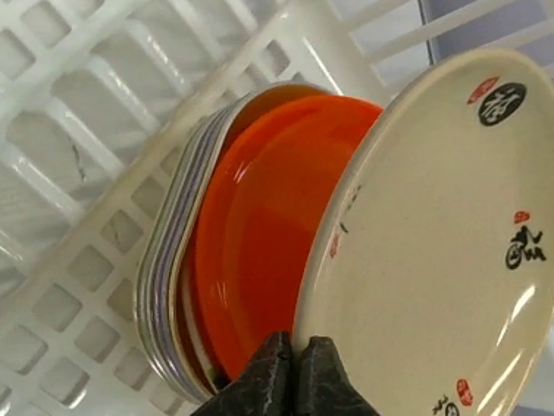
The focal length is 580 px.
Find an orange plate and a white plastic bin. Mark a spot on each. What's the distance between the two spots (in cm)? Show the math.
Orange plate: at (272, 183), depth ≈ 21.5 cm
White plastic bin: at (34, 50), depth ≈ 22.6 cm
Difference across the image ≈ 11.0 cm
Depth difference = 22.6 - 21.5 = 1.1 cm
Straight-line distance = sqrt(difference across the image^2 + depth difference^2) = sqrt(11.0^2 + 1.1^2) = 11.1 cm
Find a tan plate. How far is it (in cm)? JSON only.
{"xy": [440, 255], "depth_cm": 19.5}
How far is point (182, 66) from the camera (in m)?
0.271
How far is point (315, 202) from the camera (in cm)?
21.8
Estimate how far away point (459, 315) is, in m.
0.211
